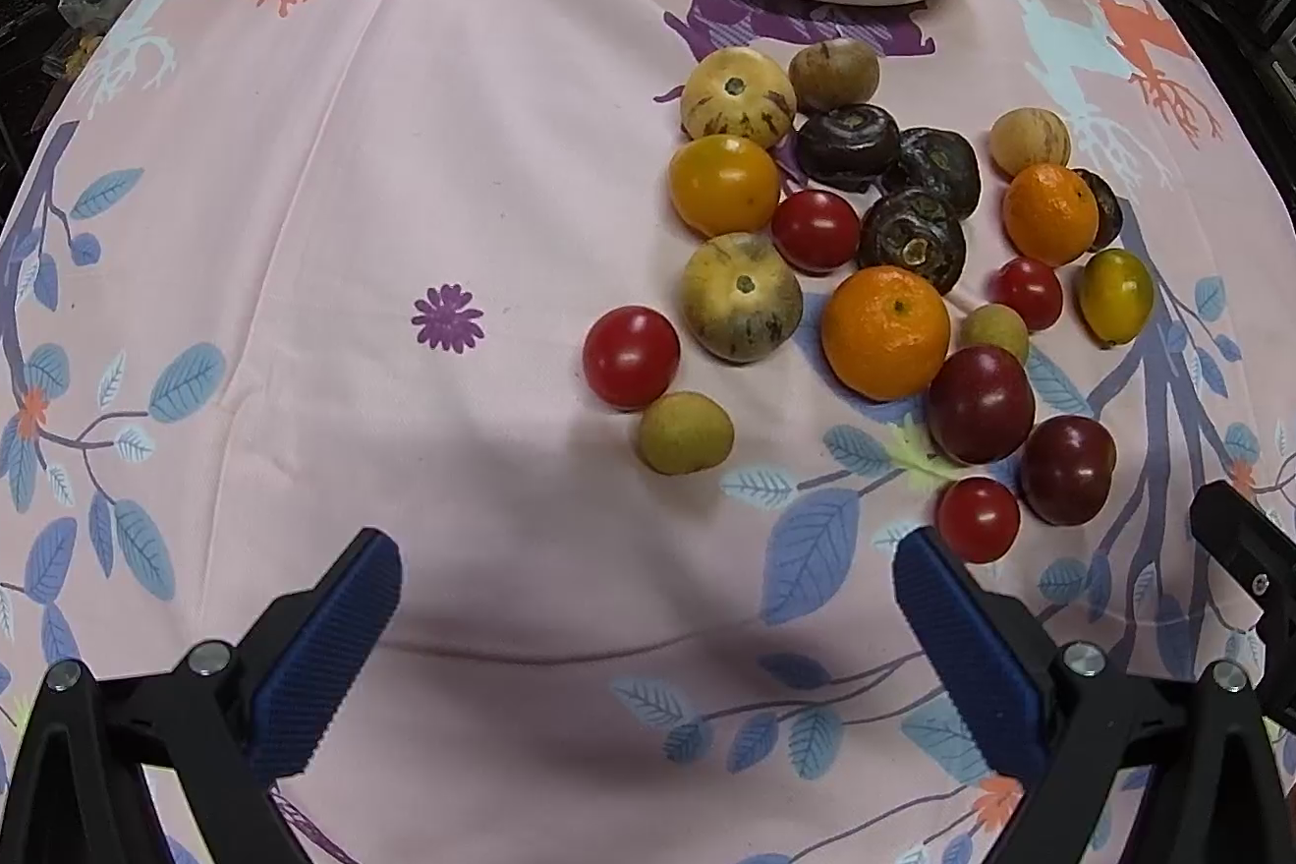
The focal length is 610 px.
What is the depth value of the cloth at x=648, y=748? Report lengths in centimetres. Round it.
16 centimetres

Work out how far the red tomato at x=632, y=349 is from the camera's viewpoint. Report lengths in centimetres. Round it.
18 centimetres

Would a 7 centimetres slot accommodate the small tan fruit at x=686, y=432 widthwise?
yes

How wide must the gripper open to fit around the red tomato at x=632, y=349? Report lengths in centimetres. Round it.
3 centimetres

